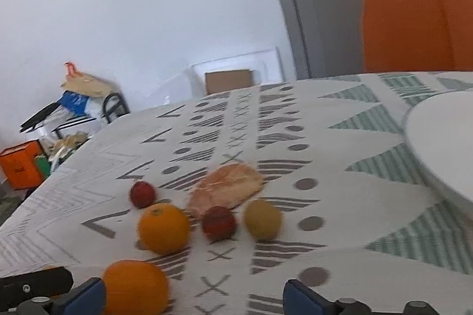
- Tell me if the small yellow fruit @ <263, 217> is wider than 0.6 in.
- yes
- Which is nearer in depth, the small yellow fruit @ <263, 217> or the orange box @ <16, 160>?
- the small yellow fruit
